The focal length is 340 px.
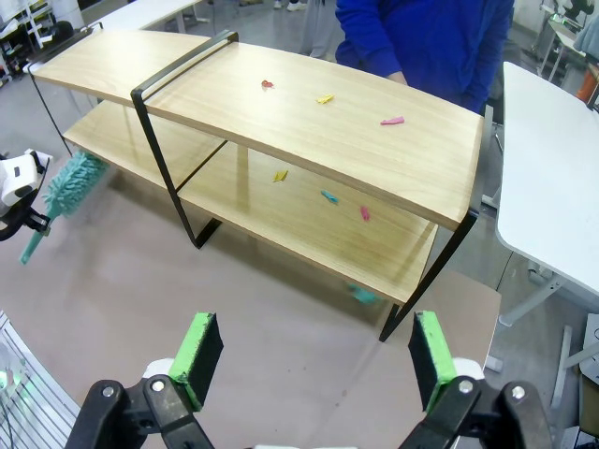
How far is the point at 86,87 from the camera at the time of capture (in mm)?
425

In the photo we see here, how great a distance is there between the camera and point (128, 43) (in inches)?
19.95

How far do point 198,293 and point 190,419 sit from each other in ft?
1.81

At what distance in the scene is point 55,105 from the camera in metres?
2.30

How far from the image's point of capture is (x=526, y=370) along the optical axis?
1.20 metres

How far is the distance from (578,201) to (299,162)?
919 mm

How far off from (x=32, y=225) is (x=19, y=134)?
294.1cm

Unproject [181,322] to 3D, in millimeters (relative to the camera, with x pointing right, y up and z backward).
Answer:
(-214, -164, -568)

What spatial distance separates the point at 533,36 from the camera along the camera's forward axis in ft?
11.42

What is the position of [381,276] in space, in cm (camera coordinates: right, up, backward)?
(10.9, -6.1, -44.2)

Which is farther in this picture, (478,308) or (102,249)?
(102,249)

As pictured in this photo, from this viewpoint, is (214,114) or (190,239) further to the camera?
(190,239)

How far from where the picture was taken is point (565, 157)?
85.6 centimetres

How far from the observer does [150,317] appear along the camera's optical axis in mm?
571

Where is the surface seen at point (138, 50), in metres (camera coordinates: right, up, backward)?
(-0.280, 0.315, -0.482)

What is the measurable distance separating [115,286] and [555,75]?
4.38 m

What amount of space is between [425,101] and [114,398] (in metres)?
0.42

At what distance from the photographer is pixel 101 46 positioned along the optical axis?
51.4cm

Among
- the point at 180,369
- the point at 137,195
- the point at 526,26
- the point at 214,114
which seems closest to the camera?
the point at 180,369

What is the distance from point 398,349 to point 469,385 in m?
0.50

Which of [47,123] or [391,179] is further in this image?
[47,123]

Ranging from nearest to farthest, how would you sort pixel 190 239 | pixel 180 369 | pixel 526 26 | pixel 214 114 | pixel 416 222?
pixel 180 369, pixel 214 114, pixel 416 222, pixel 190 239, pixel 526 26

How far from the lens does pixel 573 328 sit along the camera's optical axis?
1292mm
